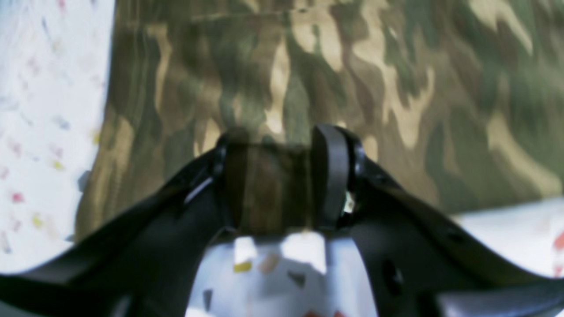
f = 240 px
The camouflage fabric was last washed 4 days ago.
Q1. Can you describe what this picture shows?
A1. A dark two-fingered gripper is positioned over a piece of green and brown camouflage fabric lying on a white surface with small colourful marks.

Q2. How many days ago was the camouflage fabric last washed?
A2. It was last washed 4 days ago.

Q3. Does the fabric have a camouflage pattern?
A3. Yes, the fabric has a camouflage pattern.

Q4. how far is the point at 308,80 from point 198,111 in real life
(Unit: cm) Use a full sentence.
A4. The straight-line distance between point 198,111 and the point at 308,80 is 7.8 cm.

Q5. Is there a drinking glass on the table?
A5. No, there isn't.

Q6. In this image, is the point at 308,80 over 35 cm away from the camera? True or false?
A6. False

